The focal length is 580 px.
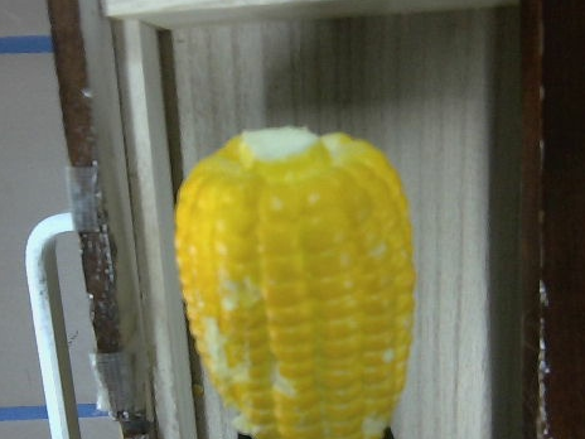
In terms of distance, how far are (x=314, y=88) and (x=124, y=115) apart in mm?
82

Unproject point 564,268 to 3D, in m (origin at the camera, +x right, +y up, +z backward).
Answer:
(0.079, -0.014, -0.174)

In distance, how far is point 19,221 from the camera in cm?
36.3

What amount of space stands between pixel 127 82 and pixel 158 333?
0.09 metres

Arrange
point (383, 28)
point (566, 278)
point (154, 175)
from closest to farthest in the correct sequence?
1. point (566, 278)
2. point (154, 175)
3. point (383, 28)

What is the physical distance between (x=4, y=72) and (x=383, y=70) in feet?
0.77

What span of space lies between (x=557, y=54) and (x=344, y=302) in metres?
0.10

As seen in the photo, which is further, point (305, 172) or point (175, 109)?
point (175, 109)

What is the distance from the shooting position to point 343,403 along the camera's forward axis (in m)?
0.12

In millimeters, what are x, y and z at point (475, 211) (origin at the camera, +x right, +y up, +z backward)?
(79, 4, -258)

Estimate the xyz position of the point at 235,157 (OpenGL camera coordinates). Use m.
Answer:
(-0.011, 0.012, -0.113)

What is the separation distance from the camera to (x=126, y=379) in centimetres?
19.1

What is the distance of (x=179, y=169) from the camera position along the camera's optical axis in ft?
0.81

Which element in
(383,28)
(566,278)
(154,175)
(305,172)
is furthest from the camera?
(383,28)

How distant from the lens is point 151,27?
219 millimetres

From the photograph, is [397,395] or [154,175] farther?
[154,175]

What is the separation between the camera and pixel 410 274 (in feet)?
0.38

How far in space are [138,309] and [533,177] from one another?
0.14 metres

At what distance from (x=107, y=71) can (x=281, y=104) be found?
3.11 inches

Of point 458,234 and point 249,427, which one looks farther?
point 458,234

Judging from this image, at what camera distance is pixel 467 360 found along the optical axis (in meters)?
0.27

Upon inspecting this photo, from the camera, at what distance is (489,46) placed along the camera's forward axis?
0.24 meters

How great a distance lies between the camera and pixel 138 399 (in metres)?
0.20
